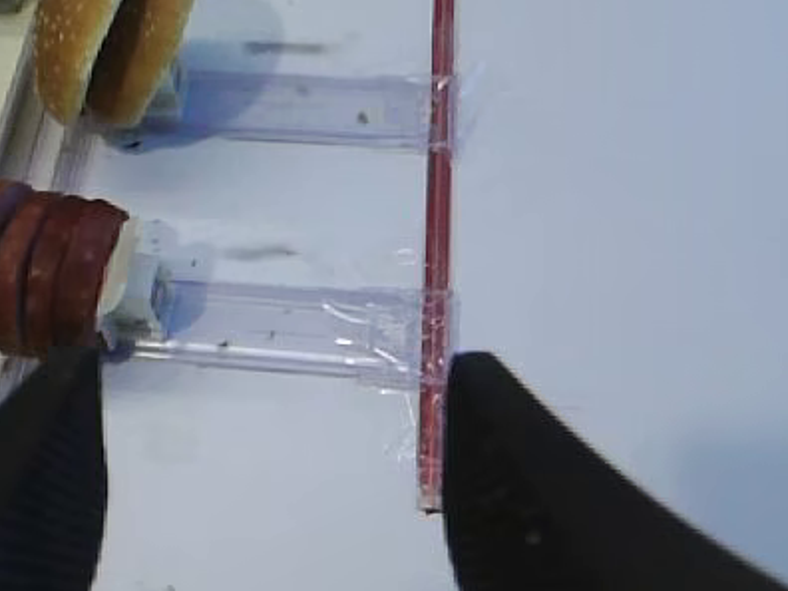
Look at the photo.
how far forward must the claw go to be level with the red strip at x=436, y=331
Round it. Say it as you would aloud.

twenty-four centimetres

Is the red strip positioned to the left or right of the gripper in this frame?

right

